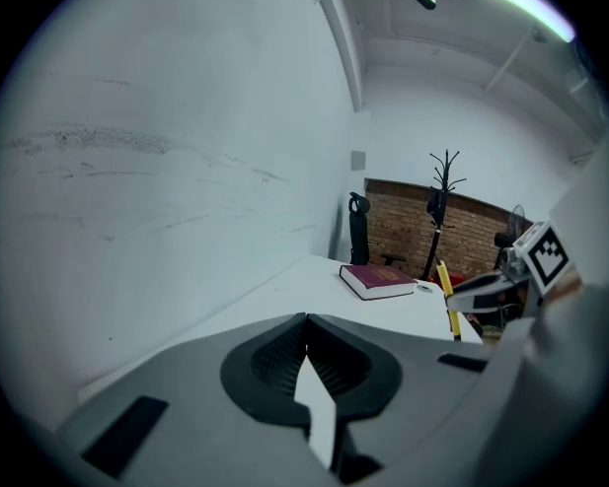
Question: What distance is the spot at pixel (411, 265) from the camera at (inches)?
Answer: 65.8 inches

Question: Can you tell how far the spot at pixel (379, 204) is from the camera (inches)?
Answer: 67.0 inches

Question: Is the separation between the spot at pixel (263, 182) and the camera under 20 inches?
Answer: yep

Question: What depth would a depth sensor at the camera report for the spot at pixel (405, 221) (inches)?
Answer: 63.7 inches

